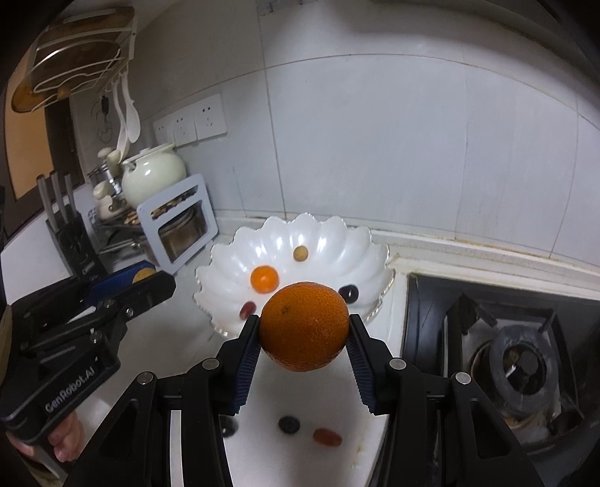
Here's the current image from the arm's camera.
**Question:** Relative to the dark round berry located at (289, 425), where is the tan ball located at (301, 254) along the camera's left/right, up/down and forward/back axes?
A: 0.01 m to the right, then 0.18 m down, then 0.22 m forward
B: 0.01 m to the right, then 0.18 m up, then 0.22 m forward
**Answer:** B

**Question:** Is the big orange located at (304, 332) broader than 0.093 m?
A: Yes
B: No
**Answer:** B

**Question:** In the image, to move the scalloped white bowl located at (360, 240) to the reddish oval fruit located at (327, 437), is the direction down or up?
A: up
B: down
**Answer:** B

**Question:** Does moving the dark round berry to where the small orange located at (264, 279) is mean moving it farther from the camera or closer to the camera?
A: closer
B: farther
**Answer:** B

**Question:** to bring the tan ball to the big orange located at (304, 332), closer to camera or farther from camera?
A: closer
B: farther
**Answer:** A

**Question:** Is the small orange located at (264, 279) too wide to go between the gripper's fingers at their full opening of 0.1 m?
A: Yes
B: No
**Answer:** B

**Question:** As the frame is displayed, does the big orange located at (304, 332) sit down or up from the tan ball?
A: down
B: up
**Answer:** A

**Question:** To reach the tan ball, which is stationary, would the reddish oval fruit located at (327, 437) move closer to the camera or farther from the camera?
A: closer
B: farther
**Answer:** B

